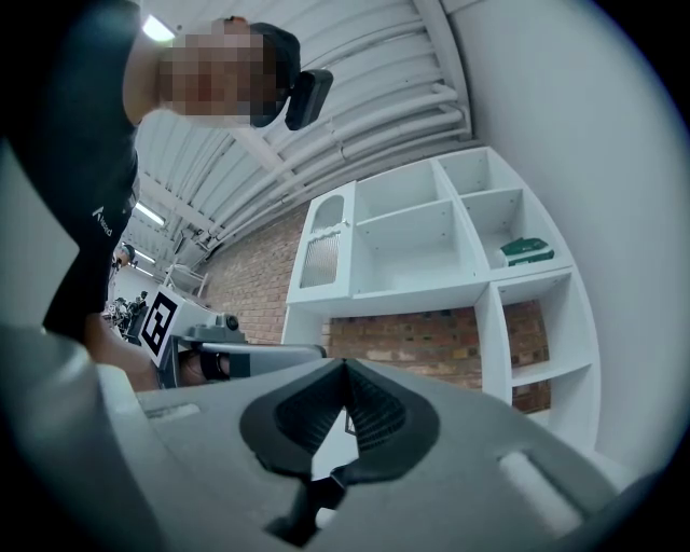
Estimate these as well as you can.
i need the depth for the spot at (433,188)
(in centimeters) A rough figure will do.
Looks like 78cm.
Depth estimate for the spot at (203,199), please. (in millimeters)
The spot at (203,199) sits about 2200mm away.
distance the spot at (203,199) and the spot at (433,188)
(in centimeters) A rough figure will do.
It's about 345cm.
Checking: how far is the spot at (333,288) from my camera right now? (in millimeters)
The spot at (333,288) sits about 579mm away.
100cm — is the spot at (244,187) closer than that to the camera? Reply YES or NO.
NO.
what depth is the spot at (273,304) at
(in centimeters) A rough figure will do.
126cm or so.
